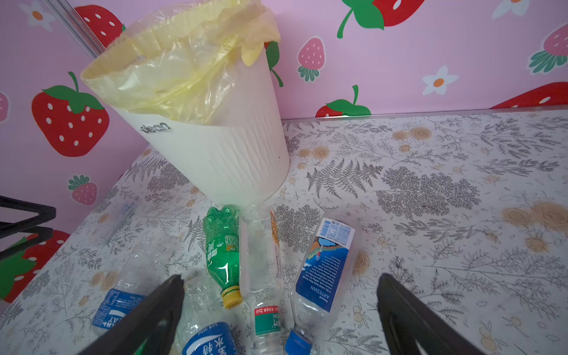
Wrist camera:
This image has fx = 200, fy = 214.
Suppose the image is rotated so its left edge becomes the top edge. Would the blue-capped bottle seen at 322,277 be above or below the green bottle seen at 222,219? below
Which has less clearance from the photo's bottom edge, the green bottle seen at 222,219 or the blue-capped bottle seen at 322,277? the blue-capped bottle
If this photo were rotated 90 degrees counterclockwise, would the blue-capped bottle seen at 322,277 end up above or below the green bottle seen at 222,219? above
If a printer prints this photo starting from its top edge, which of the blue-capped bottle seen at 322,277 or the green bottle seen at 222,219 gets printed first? the green bottle
